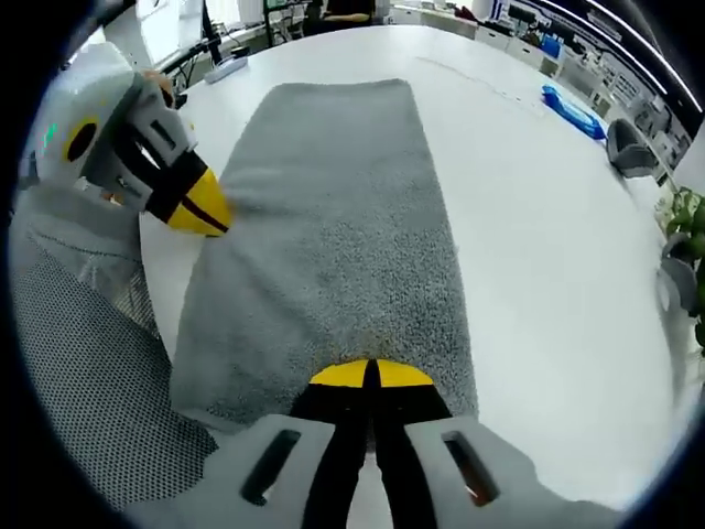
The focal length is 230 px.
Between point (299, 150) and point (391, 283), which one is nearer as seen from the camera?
point (391, 283)

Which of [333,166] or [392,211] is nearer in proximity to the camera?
[392,211]

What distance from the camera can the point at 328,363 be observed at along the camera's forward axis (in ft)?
0.38

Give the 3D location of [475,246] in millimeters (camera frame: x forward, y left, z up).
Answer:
(155, -79, 7)

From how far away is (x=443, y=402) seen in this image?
0.07m

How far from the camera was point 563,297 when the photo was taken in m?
0.14

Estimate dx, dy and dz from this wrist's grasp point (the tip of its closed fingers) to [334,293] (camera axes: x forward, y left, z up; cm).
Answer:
(0.5, 2.9, 3.4)

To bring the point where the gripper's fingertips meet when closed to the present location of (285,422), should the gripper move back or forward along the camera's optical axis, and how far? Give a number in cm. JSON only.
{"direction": "back", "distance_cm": 7.2}

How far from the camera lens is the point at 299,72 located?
0.31m

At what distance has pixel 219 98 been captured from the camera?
0.963 feet

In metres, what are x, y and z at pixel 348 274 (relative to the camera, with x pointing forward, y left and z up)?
(0.138, 0.010, -0.011)

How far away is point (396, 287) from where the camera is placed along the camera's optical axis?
13.3 cm

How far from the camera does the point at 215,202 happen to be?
14.0 cm

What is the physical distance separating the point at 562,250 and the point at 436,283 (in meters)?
0.14

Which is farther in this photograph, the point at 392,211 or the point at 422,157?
the point at 422,157

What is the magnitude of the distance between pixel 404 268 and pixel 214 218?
140 millimetres

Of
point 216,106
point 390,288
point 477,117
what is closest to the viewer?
point 390,288

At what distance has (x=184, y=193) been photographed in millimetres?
120

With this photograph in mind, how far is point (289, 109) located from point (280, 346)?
0.831 feet

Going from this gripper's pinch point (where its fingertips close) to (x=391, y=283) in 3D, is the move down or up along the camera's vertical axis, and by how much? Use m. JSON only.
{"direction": "up", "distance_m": 0.040}

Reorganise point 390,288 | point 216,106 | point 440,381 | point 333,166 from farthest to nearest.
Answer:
point 216,106, point 333,166, point 390,288, point 440,381

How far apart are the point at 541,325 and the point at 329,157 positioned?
0.21 metres

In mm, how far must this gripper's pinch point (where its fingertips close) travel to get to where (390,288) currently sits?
38

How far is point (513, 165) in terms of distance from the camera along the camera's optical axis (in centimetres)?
19.5

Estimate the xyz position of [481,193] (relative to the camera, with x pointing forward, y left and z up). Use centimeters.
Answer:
(17.6, -10.0, 5.4)

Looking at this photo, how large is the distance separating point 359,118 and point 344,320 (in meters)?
0.20

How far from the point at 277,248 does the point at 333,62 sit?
1.343 feet
